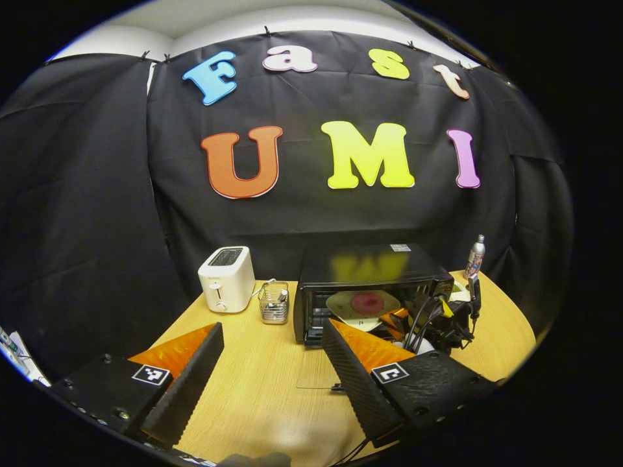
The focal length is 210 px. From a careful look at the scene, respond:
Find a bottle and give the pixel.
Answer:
(476, 256)

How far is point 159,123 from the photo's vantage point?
1.772 ft

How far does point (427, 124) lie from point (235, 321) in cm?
102.5

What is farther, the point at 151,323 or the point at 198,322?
the point at 151,323

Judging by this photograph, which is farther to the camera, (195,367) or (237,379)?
(237,379)

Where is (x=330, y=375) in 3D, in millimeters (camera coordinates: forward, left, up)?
(314, -53, -309)

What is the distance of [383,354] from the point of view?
0.301ft

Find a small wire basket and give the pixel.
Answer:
[274,303]

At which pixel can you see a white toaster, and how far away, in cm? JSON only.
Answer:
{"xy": [227, 279], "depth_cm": 46.4}

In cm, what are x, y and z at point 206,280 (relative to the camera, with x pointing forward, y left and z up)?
(45.6, 25.9, -13.5)

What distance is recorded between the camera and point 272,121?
625 mm

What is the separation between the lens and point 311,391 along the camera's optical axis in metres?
0.275

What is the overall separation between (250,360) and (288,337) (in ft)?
0.363

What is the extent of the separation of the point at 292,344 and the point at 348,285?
0.702ft

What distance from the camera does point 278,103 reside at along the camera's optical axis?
23.77 inches

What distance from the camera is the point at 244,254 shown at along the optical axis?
570 millimetres

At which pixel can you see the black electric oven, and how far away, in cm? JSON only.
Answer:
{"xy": [367, 266], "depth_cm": 41.1}

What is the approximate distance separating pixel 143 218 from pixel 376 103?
987 millimetres

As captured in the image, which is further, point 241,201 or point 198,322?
point 241,201

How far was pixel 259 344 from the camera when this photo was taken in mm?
399

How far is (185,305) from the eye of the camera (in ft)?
2.433

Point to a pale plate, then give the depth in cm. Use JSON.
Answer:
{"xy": [364, 305], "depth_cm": 45.1}
